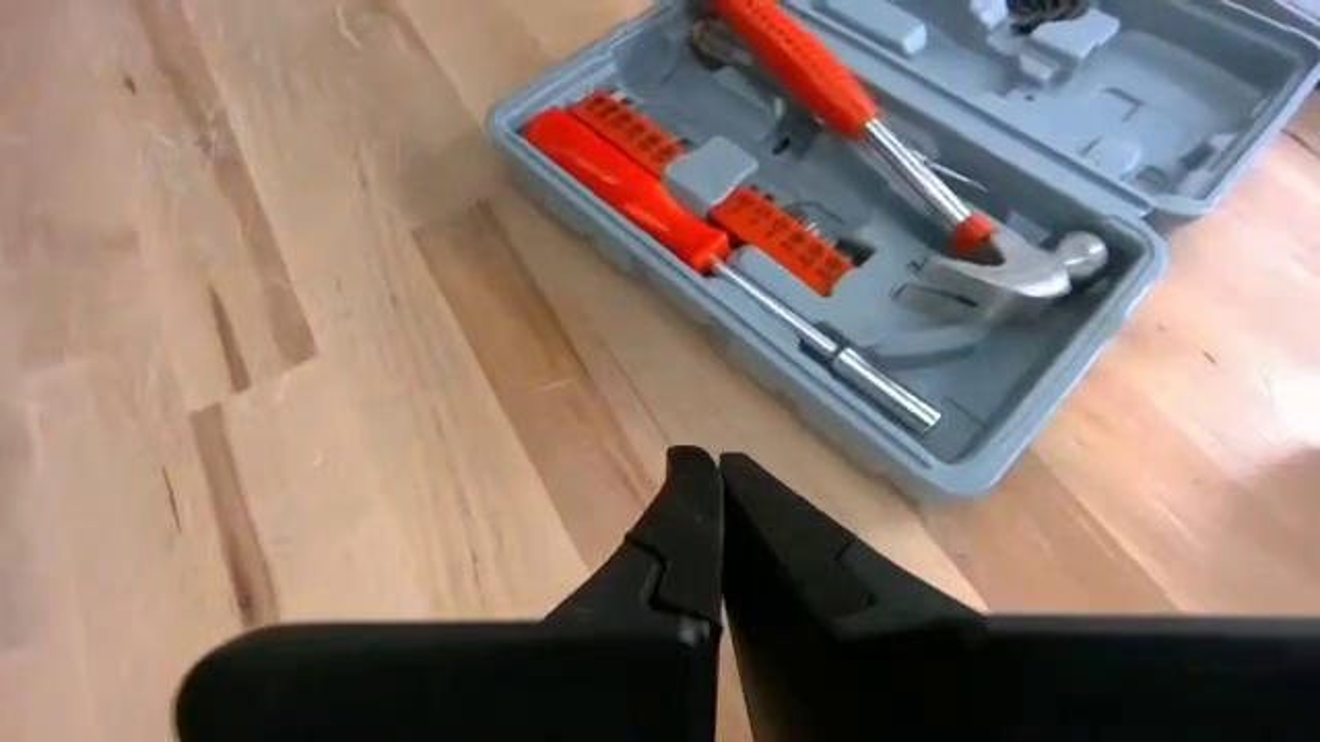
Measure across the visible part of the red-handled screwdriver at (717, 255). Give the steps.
Physical size ≈ 16.7 cm
Edge pixels: (534, 116), (938, 423)
Size in the image = sqrt((938 - 534)^2 + (423 - 116)^2) = 507 px
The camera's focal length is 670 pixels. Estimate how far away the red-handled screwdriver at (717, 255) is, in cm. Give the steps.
Depth = focal length * physical size / size in the image = 670 * 16.7 / 507 = 22.1 cm
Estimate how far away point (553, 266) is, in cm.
23.4
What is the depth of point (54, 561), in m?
0.185
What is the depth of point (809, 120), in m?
0.242
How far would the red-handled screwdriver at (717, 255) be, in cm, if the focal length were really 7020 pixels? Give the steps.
Depth = focal length * physical size / size in the image = 7020 * 16.7 / 507 = 231.2 cm
